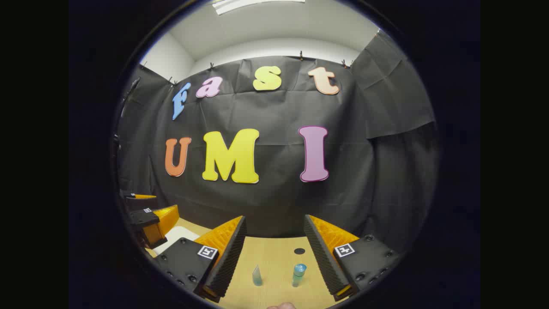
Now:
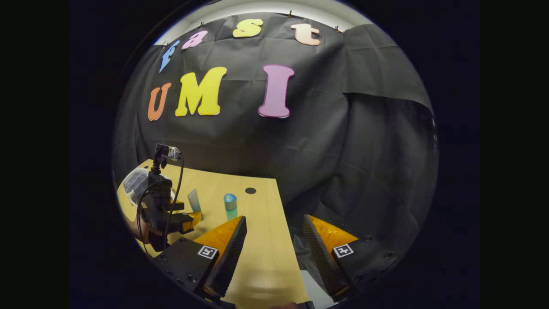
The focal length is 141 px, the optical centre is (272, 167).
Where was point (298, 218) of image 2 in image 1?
hidden
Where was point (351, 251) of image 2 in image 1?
on the gripper
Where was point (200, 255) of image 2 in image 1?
on the gripper
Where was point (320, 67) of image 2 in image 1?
[348, 116]
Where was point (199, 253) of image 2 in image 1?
on the gripper
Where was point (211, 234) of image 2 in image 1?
on the gripper
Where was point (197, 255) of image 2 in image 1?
on the gripper
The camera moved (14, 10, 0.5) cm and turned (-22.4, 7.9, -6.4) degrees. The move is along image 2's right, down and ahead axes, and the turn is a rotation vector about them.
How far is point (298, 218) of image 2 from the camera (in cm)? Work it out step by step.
Same point in image 1: hidden, so can't triangulate
Depth by eye ≈ 102.9 cm
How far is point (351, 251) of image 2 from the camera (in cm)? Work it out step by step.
Same point in image 1: it moves with the camera, so can't triangulate
Depth by eye ≈ 6.2 cm
